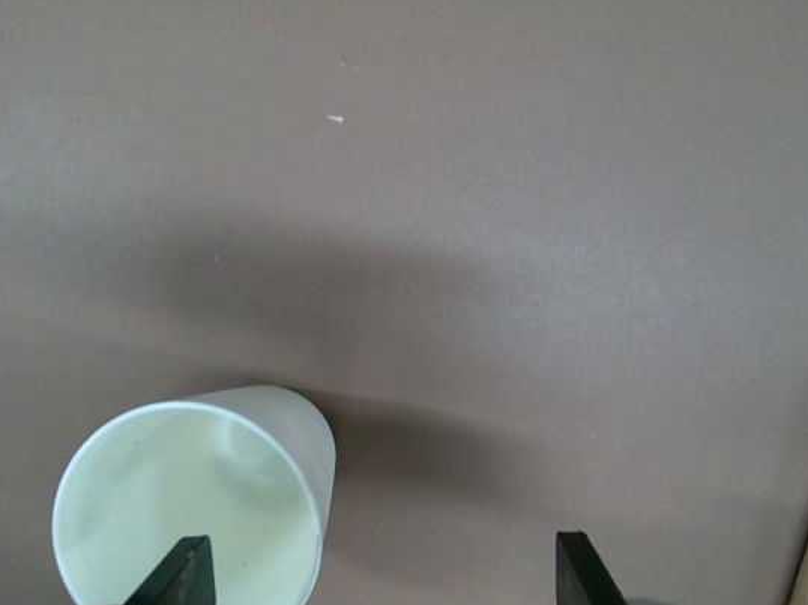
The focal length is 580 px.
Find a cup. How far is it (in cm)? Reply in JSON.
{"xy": [230, 466], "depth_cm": 23.7}
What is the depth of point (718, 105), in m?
0.219
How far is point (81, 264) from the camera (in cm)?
23.2
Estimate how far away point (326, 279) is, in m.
0.230
